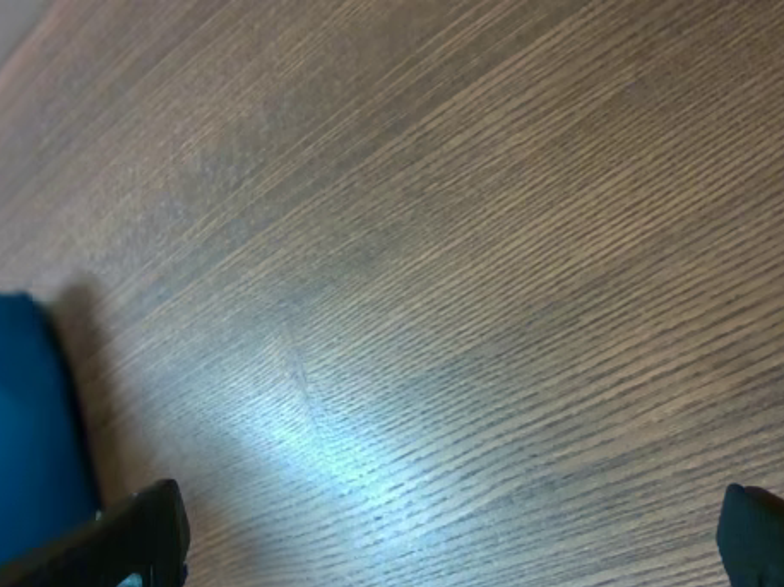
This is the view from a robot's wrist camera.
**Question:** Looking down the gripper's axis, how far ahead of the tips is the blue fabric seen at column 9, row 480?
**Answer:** about 0.122 metres

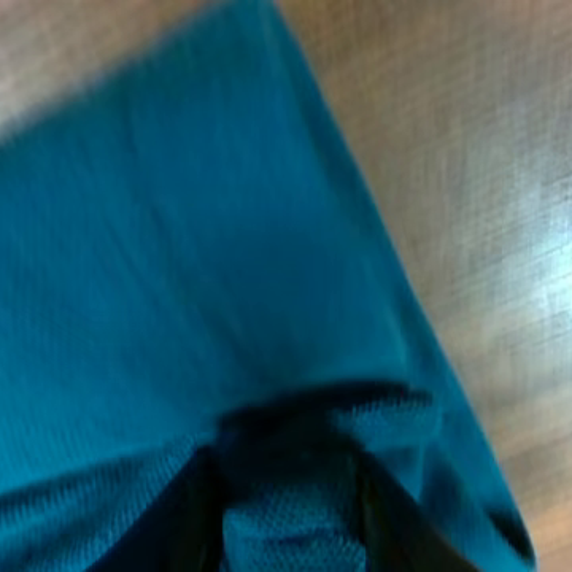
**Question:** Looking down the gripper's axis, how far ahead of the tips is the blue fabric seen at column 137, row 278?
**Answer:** about 0.011 metres

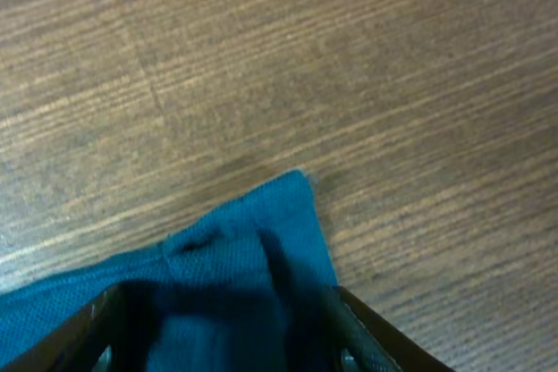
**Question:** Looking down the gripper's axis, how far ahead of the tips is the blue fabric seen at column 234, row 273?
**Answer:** about 0.010 metres

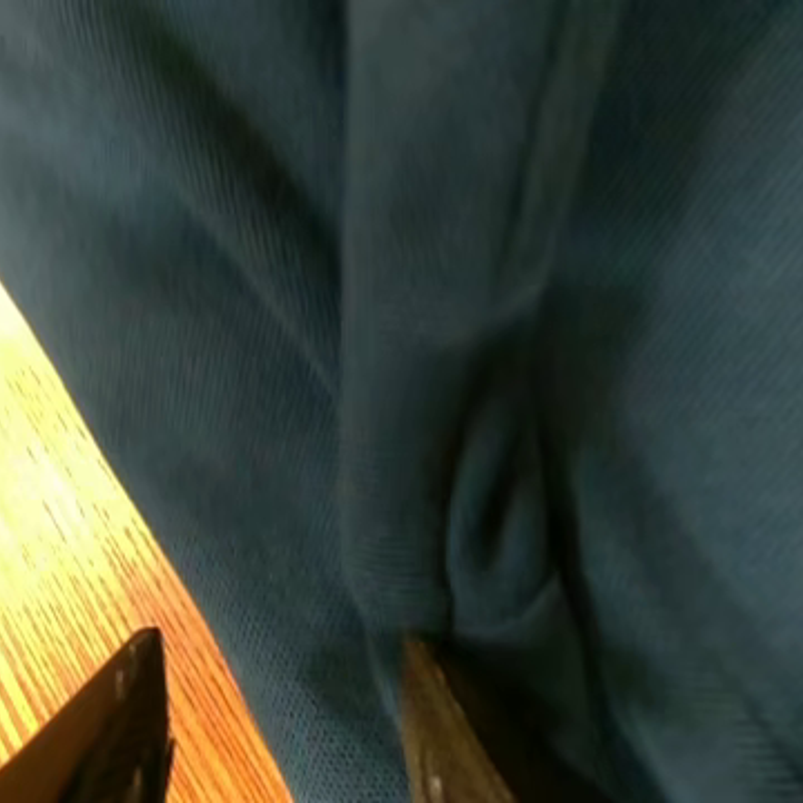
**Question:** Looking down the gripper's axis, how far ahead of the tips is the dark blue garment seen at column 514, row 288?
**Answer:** about 0.020 metres

